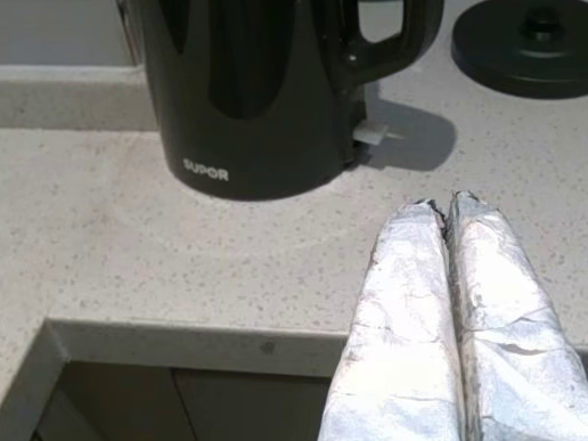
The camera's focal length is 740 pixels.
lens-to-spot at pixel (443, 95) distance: 22.0 in
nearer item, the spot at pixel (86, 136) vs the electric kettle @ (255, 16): the electric kettle @ (255, 16)
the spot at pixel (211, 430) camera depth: 19.9 in
